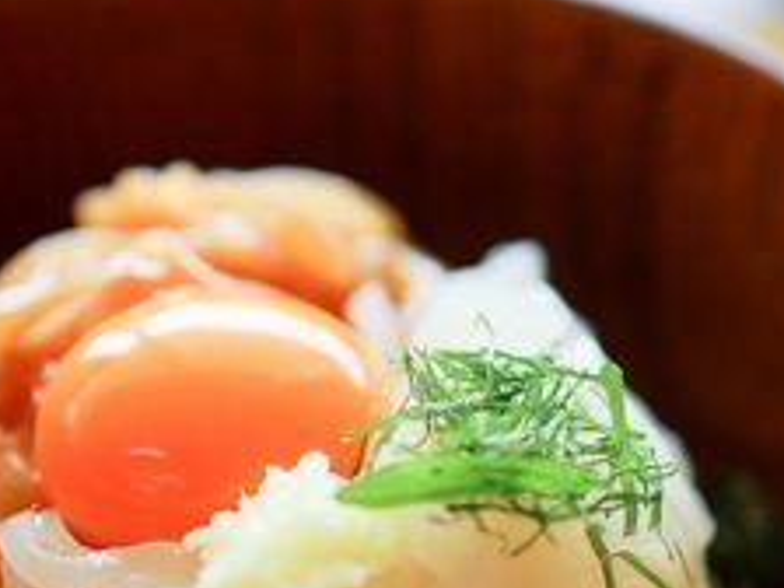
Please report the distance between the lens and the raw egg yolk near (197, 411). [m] 0.332 m
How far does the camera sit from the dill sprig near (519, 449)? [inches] 12.8 in
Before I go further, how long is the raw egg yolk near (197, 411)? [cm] 3.5 cm
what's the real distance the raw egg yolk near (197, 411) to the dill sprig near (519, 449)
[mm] 32 mm
